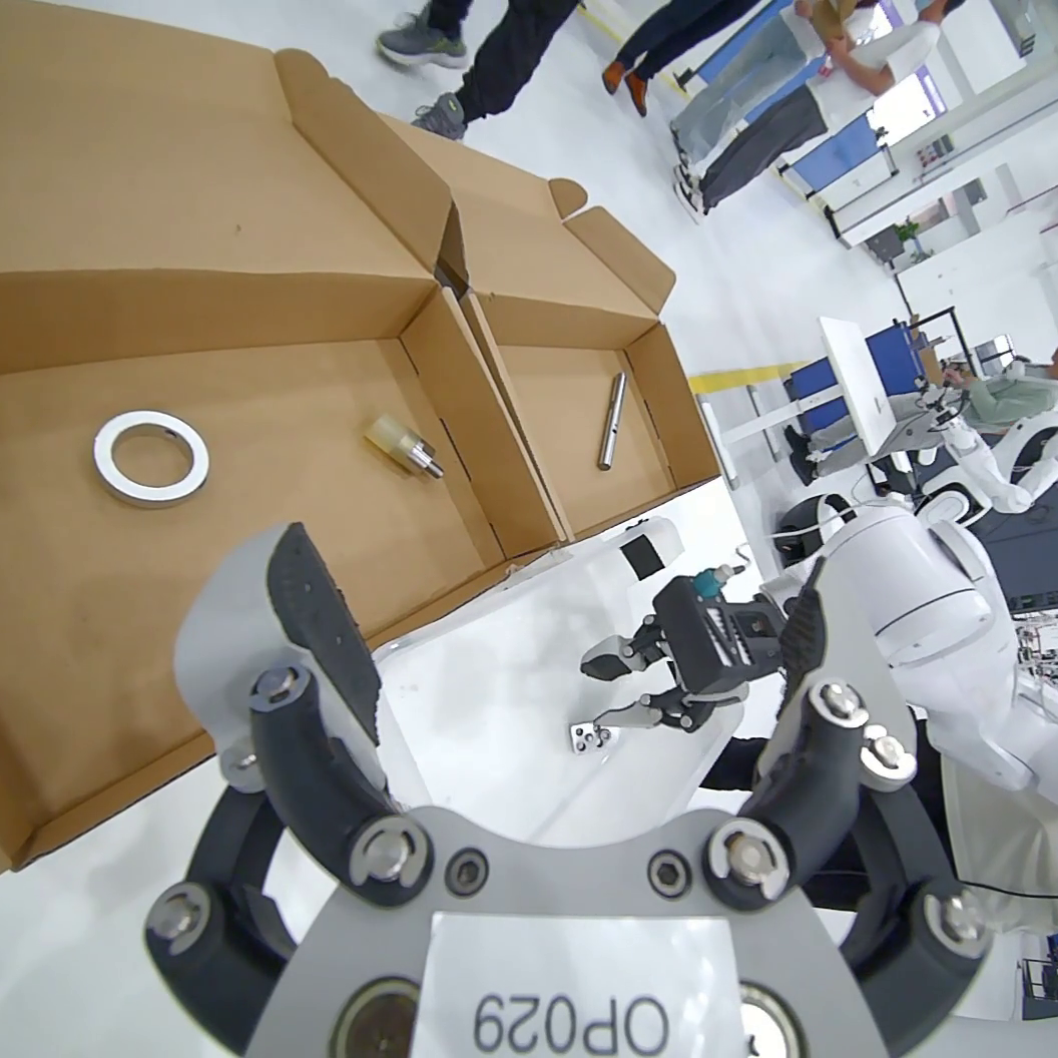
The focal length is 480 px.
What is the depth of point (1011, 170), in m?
3.978
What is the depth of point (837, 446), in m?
2.850
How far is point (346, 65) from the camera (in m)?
1.245
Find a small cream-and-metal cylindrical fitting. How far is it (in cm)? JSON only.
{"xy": [405, 446], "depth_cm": 34.4}
